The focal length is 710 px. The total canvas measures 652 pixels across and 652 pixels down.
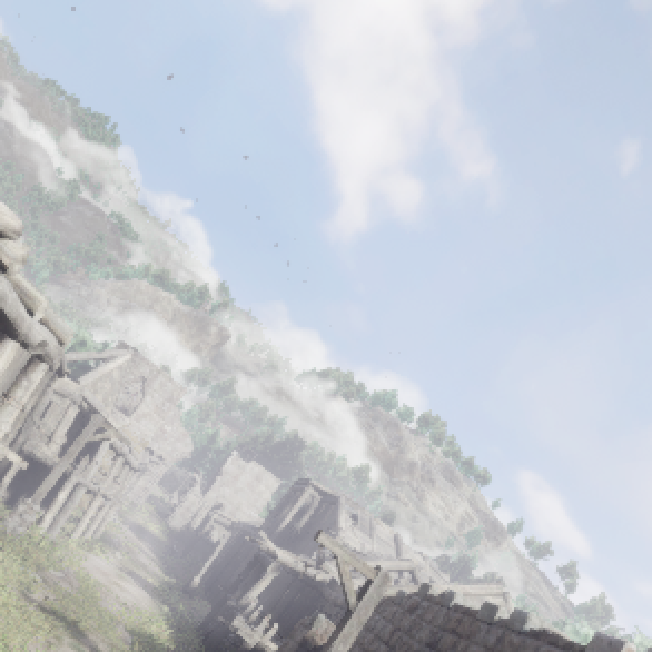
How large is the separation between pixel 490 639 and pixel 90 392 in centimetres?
2324

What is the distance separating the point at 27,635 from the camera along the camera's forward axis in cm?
1180

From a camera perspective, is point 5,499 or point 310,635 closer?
point 310,635

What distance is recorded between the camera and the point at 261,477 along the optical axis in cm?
7578

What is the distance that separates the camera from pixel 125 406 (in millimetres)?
55357

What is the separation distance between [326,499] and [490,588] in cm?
2548

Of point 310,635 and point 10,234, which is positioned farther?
point 310,635

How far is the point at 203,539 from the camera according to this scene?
68.4m

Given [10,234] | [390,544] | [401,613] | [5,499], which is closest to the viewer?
[10,234]

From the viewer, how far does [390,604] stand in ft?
51.0

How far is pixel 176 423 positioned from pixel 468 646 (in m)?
65.6

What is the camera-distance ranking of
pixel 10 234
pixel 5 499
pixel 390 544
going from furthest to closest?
pixel 390 544 → pixel 5 499 → pixel 10 234

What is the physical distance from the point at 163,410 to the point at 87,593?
31.6 metres

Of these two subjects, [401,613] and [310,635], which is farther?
[310,635]

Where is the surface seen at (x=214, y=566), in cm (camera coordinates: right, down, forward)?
(-899, 1951, 5425)

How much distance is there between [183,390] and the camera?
5156cm

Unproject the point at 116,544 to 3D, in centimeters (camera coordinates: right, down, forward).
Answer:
(-1304, 1370, 4182)

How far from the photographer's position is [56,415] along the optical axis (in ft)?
97.4

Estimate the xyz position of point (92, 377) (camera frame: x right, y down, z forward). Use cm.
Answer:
(-1053, 249, 3131)

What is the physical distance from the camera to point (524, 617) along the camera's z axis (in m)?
10.9

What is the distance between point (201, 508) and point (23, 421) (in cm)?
4802

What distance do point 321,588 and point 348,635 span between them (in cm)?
1673

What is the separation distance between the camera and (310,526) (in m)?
47.6
